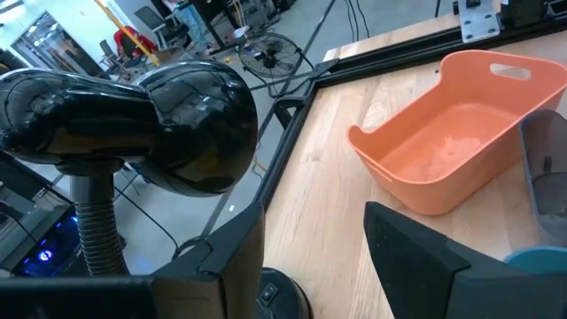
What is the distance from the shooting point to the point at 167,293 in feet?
0.13

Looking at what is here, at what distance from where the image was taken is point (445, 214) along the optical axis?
316 mm

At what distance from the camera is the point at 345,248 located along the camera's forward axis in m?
0.35

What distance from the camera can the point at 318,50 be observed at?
9.333 ft

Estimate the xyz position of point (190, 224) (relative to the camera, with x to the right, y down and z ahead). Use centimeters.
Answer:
(-67.5, 43.8, 202.0)

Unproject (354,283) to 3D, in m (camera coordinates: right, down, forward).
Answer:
(0.075, 0.132, 0.311)

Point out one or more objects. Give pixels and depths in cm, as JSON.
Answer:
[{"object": "black lamp", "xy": [169, 116], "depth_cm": 21.7}]

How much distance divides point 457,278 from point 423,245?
13 millimetres

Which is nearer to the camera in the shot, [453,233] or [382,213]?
[382,213]

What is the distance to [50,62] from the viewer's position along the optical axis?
4357 millimetres

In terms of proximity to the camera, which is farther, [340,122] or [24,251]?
[24,251]

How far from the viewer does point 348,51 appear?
675mm

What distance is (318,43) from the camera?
295.4cm

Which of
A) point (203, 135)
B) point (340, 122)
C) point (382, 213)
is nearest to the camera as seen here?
point (382, 213)

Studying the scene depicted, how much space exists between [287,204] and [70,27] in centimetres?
558.4

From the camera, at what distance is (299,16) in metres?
3.99

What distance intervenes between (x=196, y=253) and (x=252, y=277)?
0.080ft

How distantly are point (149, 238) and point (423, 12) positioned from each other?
2843mm
